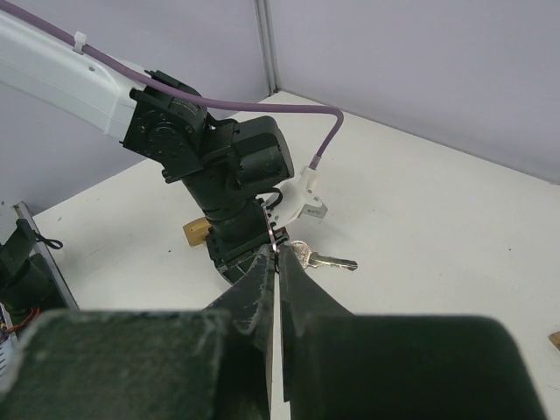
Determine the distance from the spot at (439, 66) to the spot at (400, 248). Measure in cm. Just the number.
38.1

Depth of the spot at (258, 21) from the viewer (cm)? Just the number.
92.9

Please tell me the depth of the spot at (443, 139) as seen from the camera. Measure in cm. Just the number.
72.0

